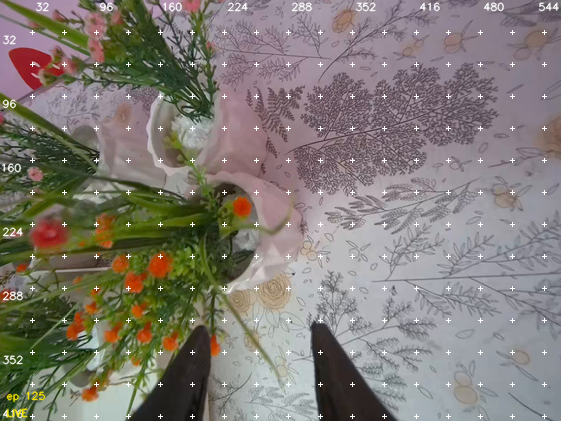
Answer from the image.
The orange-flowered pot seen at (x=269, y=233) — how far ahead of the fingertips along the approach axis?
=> About 7.2 centimeters.
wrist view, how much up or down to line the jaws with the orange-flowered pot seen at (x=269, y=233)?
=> Up by 0.2 centimeters.
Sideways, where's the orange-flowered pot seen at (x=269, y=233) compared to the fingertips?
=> Right by 0.5 centimeters.
